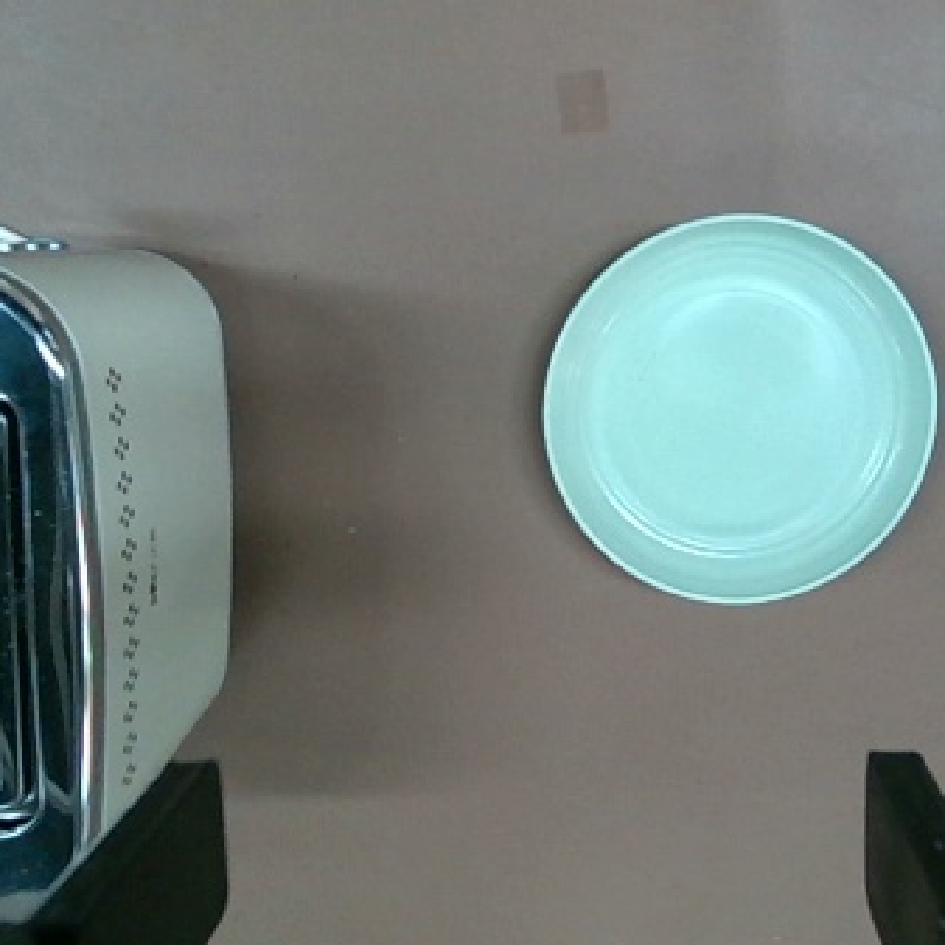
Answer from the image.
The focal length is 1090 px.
The vertical component of the toaster @ [9, 393]'s offset from the gripper axis, in the wrist image, is 4 centimetres up.
Projected onto the approach axis, the distance from the fingertips to the mint-green plate @ [738, 399] comes to 40 centimetres.
Measured along the approach axis, the fingertips are short of the toaster @ [9, 393] by 21 centimetres.
